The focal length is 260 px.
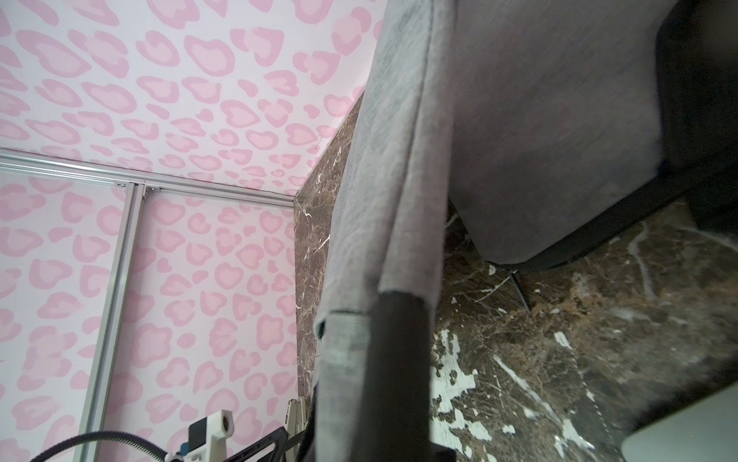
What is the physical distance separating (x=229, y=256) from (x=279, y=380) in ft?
1.154

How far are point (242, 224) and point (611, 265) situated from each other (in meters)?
0.822

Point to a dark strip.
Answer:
(379,360)

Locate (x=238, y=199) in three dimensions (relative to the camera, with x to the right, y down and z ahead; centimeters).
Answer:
(-38.7, -9.1, 78.5)

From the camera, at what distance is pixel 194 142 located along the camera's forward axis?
599 millimetres

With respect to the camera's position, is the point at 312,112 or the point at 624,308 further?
the point at 312,112

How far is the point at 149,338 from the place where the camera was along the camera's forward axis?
604 mm

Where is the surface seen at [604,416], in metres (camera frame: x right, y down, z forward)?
(0.150, 0.109, 0.163)

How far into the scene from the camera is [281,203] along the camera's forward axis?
2.769 ft

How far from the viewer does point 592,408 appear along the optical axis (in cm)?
16.8

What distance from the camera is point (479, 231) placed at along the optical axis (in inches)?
8.23

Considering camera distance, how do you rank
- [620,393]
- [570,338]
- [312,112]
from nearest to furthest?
[620,393] → [570,338] → [312,112]

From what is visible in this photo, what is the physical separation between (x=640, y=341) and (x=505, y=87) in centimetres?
18.4

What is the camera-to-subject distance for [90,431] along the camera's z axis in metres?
0.494

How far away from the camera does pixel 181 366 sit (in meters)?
0.618

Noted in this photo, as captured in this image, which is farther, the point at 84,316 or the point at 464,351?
the point at 84,316

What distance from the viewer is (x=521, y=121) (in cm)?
19.1

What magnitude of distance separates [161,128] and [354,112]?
16.71 inches
